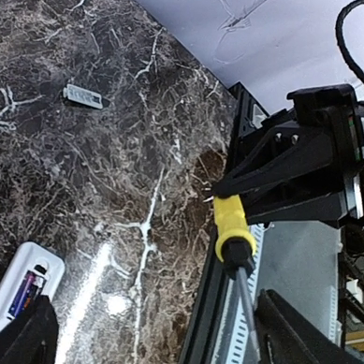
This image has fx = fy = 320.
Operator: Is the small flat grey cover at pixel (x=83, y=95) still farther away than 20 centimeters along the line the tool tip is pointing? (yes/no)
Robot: Yes.
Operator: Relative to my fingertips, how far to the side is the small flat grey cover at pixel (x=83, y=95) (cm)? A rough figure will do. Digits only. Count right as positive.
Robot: -9
